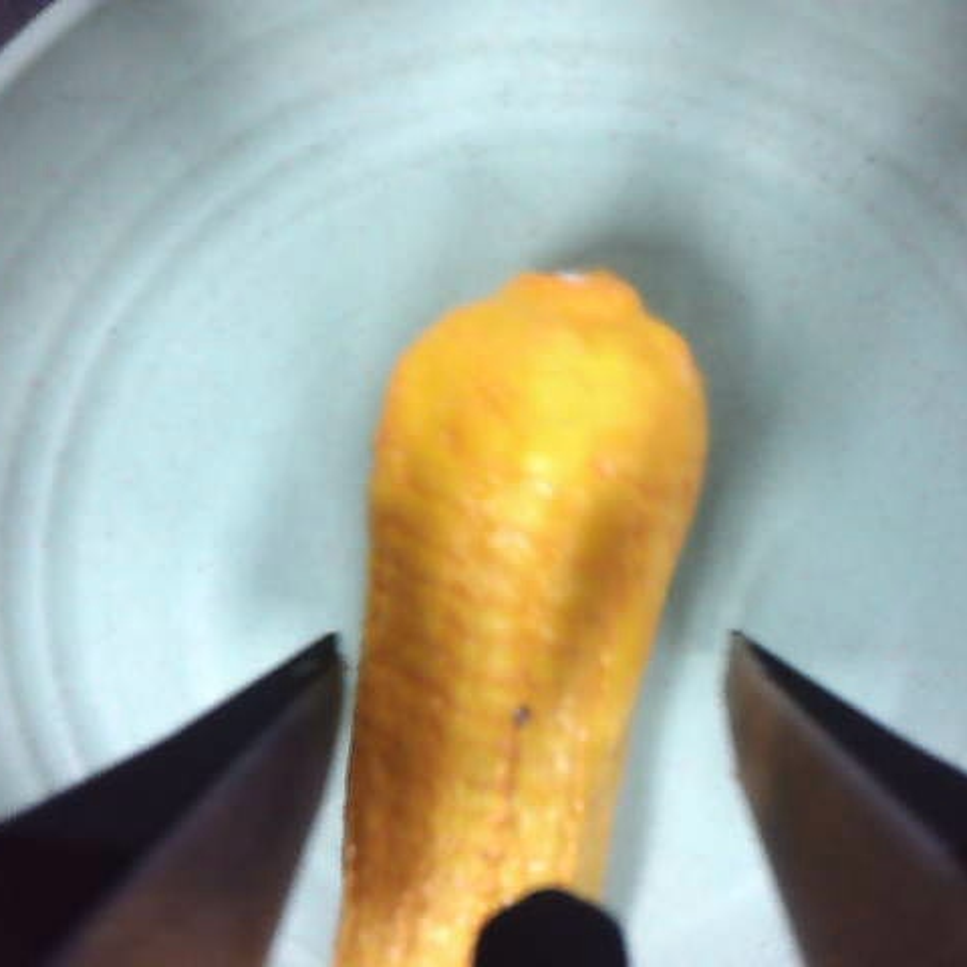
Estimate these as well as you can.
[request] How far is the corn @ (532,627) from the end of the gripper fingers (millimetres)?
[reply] 31
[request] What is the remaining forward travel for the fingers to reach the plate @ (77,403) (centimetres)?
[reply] 1.6
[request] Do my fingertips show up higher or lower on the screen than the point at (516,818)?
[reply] higher
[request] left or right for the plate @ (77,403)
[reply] left
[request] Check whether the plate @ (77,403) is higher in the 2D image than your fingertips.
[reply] yes
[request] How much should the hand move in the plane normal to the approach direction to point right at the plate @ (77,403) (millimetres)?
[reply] 68 left, 34 up
